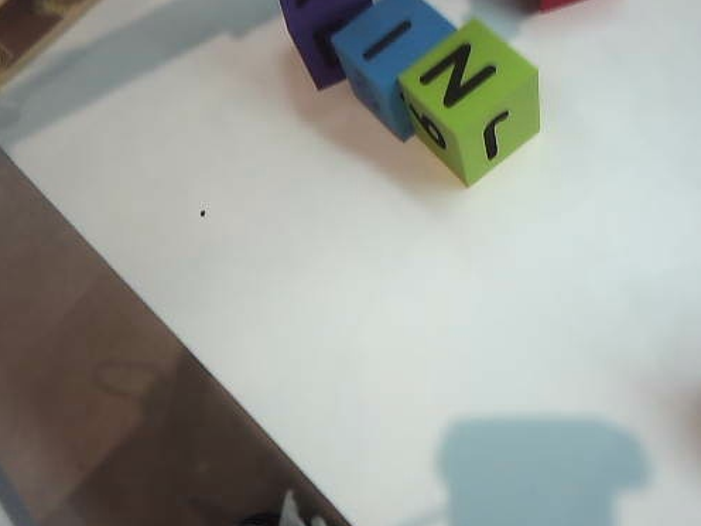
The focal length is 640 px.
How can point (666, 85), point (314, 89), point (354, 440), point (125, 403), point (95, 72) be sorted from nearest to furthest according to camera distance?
point (354, 440) → point (666, 85) → point (314, 89) → point (95, 72) → point (125, 403)

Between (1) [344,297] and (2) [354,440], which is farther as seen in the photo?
(1) [344,297]

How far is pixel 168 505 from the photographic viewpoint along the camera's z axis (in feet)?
3.665

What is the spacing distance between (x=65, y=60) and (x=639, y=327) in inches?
17.37

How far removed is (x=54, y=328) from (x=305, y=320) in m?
1.158

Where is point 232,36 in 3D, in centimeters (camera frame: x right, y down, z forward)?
(-8.1, -15.7, 45.5)

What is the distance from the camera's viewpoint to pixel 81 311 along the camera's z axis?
1.340 meters

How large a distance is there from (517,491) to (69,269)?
51.28 inches

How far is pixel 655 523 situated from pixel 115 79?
0.434m

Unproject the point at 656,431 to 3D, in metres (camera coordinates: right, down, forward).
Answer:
(0.135, 0.074, 0.278)

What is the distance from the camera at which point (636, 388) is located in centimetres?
28.8

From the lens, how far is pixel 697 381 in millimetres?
282

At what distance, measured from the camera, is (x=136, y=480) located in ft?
3.784

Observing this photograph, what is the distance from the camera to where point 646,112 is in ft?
1.119

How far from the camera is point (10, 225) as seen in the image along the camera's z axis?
150.1 cm

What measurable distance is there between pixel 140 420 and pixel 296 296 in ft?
3.131

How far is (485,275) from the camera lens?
331 millimetres

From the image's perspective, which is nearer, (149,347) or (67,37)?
(67,37)

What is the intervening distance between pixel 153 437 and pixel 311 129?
3.072 feet

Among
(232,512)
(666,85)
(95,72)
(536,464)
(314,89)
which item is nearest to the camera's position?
(536,464)

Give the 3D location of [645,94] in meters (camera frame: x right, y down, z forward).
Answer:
(0.158, -0.090, 0.346)

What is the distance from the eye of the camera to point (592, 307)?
308 mm

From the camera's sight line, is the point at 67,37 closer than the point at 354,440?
No
